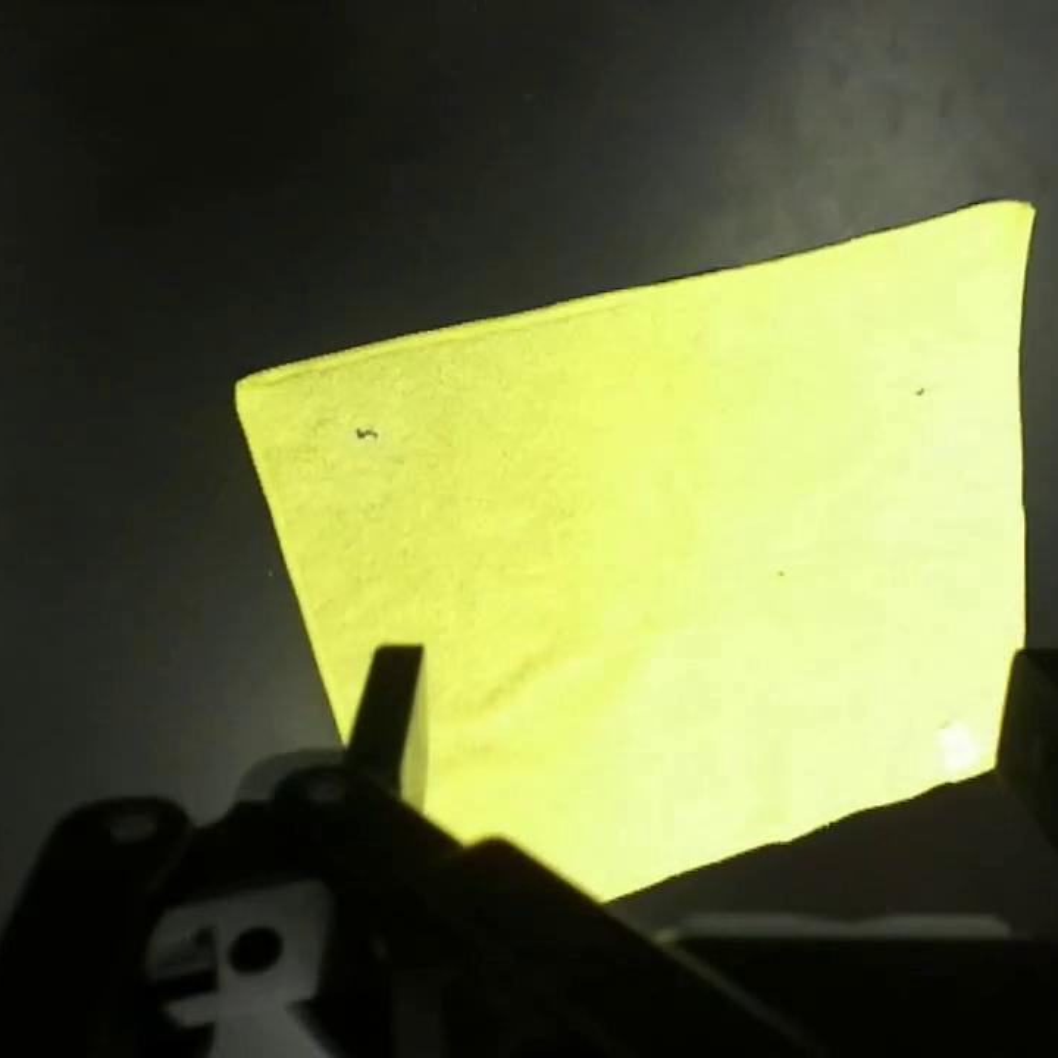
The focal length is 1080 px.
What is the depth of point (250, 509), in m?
0.441
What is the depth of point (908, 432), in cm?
51.5
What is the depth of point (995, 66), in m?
0.458
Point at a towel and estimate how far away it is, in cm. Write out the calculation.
Pixel: (686, 516)
Edge pixels: (317, 661), (1023, 499)
Apparent size = √((1023 − 317)² + (661 − 499)²) = 724 px
Actual size ≈ 36.2 cm
Distance from the camera = focal length × actual size ÷ apparent size = 1080 × 36.2 ÷ 724 = 54.0 cm
